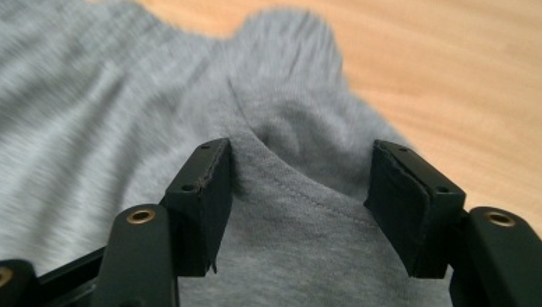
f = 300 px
[request] Which one's further back, the spot at (192,3) or the spot at (334,292)? Use a full sentence.
[reply] Between the spot at (192,3) and the spot at (334,292), the more distant from the lens is the spot at (192,3).
[request] Depth-wise, the cloth at (309,201) or the spot at (471,162): which comes first? Use a full sentence.
[reply] Out of the cloth at (309,201) and the spot at (471,162), closest to the camera is the cloth at (309,201).
[request] What's the distance to the spot at (42,228) from the camera position? Use a full sentence.
[reply] From where the picture was taken, the spot at (42,228) is about 97 mm away.
[request] What's the distance to the spot at (18,219) from the camera position? Use a full sentence.
[reply] From where the picture was taken, the spot at (18,219) is about 97 mm away.
[request] How far into the scene is the spot at (140,122), counting from the camera? Use a full sentence.
[reply] By my estimate, the spot at (140,122) is 125 mm from the camera.
[request] What is the depth value of the spot at (250,49)? Use a full sentence.
[reply] In camera coordinates, the spot at (250,49) has a depth of 168 mm.
[request] What's the distance between the cloth at (309,201) and the spot at (471,162)? Use a full sentence.
[reply] Measured in 3D, the distance from the cloth at (309,201) to the spot at (471,162) is 93 mm.
